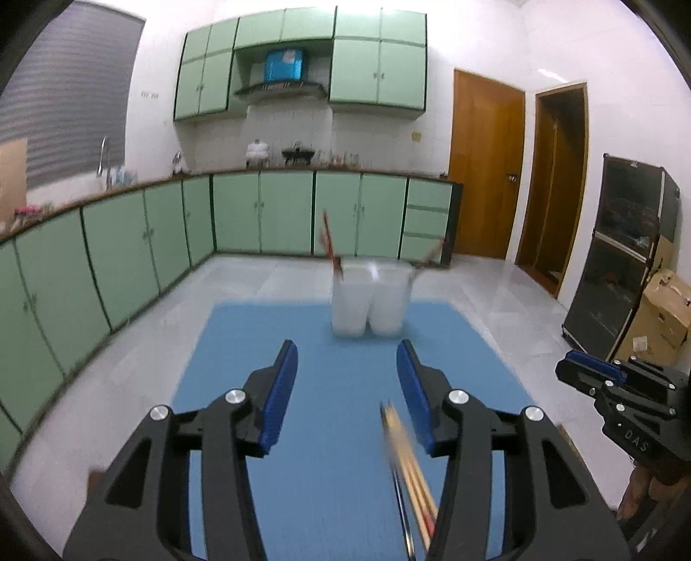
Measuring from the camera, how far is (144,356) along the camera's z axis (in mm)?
1001

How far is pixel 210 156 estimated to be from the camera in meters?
2.39

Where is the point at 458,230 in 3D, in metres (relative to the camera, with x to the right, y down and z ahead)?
(1.197, -0.568, 2.643)

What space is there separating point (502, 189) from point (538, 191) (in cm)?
44.7

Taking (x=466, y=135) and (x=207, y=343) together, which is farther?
(x=466, y=135)

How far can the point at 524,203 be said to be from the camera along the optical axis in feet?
7.72

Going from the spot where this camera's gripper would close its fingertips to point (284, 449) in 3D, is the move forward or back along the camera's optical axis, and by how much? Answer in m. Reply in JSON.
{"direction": "forward", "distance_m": 0.144}

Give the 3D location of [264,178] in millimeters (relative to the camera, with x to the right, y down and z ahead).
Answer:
(-683, -862, 1995)

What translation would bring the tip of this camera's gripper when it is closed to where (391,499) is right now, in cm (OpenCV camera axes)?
(4.9, 20.5, 8.7)

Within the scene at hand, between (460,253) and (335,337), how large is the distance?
263.2cm

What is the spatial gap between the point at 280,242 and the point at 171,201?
1.01m

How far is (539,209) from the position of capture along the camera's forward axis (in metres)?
2.32

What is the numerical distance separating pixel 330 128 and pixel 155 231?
1.83m

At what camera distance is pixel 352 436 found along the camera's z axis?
30.1 centimetres

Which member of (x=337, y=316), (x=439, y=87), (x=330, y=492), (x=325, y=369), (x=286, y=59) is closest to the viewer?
(x=330, y=492)

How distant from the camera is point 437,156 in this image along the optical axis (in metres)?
2.33

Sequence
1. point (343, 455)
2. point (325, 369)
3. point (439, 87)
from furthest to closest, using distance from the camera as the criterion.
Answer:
point (439, 87), point (325, 369), point (343, 455)

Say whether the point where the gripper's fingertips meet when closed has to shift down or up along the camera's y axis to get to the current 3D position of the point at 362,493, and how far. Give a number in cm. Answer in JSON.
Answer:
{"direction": "down", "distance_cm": 19.9}

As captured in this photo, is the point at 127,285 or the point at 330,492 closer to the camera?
the point at 330,492

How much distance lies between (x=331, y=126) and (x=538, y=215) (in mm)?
2431

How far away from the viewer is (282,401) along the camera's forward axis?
0.09m

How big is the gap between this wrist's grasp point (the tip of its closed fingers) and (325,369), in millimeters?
306

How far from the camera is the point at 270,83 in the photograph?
1.69 meters

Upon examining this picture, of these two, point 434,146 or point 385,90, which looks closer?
point 385,90

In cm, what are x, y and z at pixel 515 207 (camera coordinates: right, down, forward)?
(189.5, -85.7, 248.6)

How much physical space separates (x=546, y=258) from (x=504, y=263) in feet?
2.04

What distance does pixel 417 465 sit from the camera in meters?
0.26
